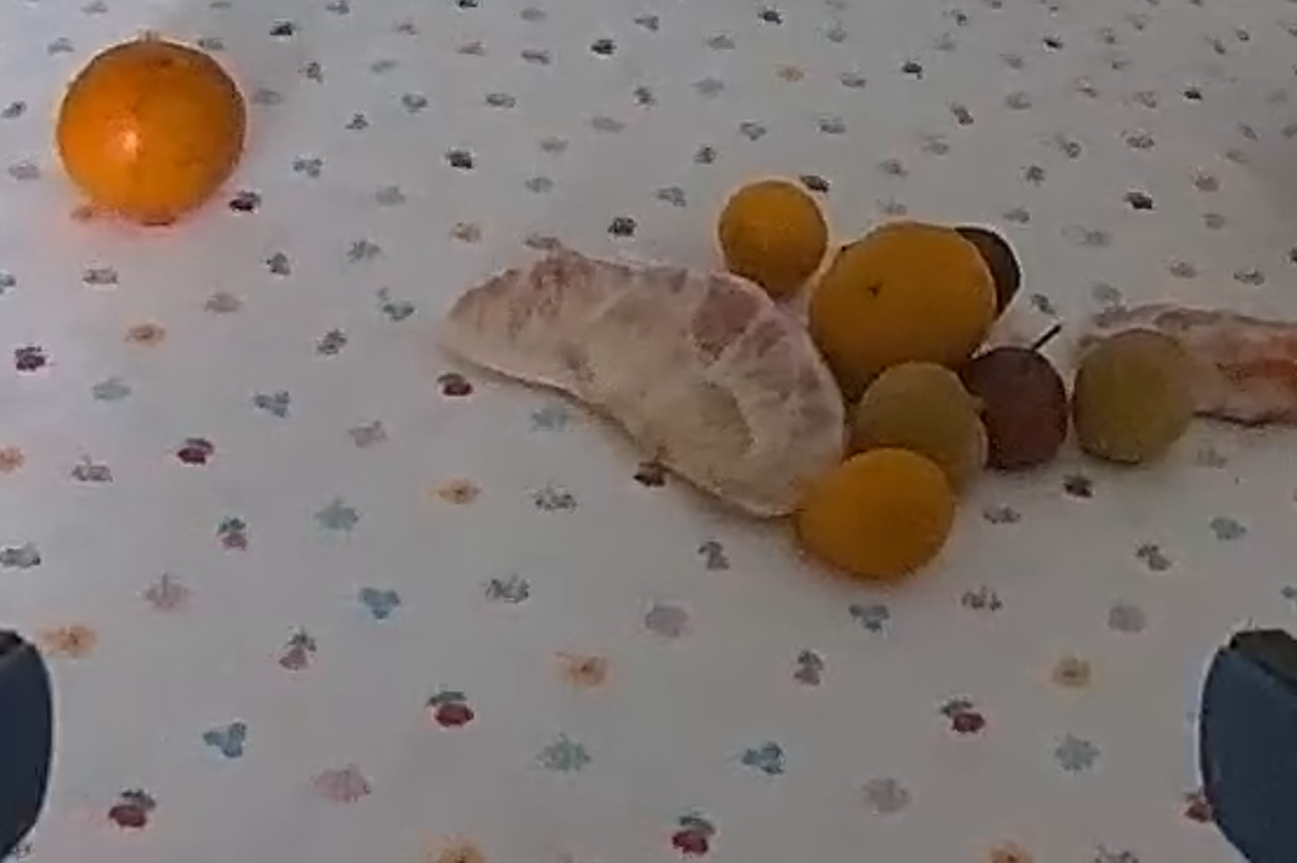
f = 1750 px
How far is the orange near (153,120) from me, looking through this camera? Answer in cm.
Looks like 37.7 centimetres.
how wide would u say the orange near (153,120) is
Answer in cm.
I'd estimate 4.2 centimetres.
